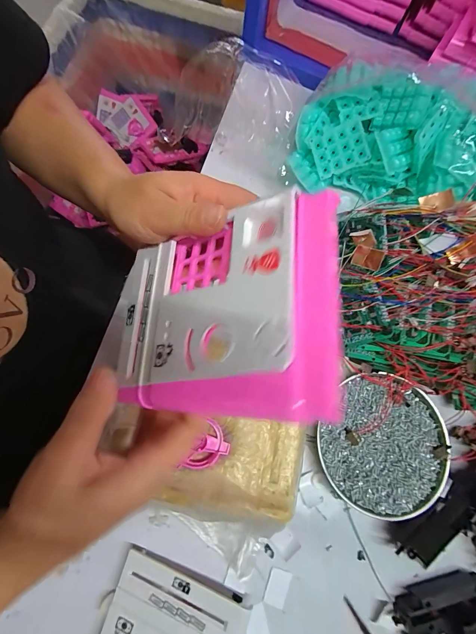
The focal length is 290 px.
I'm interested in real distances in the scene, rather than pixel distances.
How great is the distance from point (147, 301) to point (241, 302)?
0.292ft

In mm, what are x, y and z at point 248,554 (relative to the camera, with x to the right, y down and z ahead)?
(10, 221, 270)

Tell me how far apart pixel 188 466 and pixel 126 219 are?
22.5cm

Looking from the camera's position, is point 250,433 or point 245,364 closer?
point 245,364

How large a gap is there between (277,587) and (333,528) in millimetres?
75

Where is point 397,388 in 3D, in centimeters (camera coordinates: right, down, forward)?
(17.4, 7.8, 31.7)

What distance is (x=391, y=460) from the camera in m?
0.298

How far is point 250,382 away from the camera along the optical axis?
150 millimetres

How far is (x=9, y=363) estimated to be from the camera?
0.866 feet

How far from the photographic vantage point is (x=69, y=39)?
83.6 cm

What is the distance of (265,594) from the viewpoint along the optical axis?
0.272 metres

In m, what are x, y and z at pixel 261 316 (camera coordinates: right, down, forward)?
(0.012, 0.000, 0.153)

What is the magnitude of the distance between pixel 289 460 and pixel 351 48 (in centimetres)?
56.0

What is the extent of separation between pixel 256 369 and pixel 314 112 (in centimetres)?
35.7

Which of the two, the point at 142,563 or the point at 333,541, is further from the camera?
the point at 333,541

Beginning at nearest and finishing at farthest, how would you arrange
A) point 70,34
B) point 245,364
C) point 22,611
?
point 245,364
point 22,611
point 70,34

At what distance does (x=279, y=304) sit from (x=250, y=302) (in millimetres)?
18

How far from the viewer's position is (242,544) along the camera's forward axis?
0.274 m

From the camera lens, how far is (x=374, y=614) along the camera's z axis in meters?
0.278

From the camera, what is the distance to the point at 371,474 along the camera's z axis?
29.3 cm

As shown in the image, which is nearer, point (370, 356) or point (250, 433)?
point (250, 433)

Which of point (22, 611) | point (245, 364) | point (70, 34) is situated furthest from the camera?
point (70, 34)

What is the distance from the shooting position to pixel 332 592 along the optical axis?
0.280 metres
